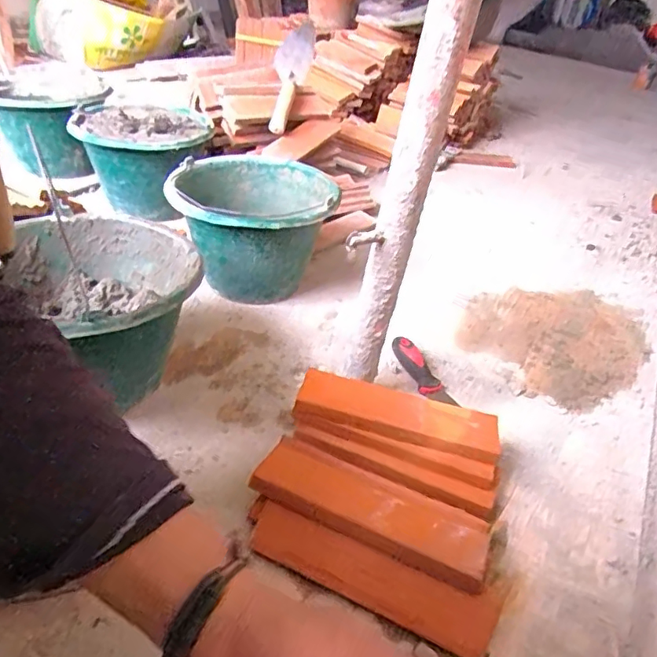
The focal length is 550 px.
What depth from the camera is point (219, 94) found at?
1179mm

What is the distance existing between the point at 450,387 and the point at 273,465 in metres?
0.335

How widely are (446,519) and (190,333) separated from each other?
47.0 cm

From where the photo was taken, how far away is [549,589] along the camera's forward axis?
0.537 metres

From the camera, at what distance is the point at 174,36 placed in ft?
7.565

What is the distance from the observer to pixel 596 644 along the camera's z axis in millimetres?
496

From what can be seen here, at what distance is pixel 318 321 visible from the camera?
0.877 meters

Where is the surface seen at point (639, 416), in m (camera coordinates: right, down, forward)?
(0.430, 0.122, 0.755)

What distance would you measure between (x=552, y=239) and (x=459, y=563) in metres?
0.926

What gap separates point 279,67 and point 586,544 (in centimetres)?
112.1

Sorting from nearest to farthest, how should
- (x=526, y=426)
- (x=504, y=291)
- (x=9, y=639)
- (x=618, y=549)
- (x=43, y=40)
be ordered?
(x=9, y=639), (x=618, y=549), (x=526, y=426), (x=504, y=291), (x=43, y=40)

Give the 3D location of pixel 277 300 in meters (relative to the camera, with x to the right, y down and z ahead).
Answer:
(-0.086, -0.046, 0.908)

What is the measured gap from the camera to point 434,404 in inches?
25.18

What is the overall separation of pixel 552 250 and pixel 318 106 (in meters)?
0.602

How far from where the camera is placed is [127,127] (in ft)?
3.450

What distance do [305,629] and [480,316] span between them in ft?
2.487

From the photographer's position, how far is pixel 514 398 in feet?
2.504

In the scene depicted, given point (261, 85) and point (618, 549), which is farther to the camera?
point (261, 85)

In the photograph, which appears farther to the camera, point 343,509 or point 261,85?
point 261,85

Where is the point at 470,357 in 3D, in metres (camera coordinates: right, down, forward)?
(0.217, 0.045, 0.833)

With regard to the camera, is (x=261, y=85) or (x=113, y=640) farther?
(x=261, y=85)

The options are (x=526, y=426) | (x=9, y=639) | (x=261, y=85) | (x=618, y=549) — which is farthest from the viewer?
(x=261, y=85)

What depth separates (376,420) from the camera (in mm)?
612
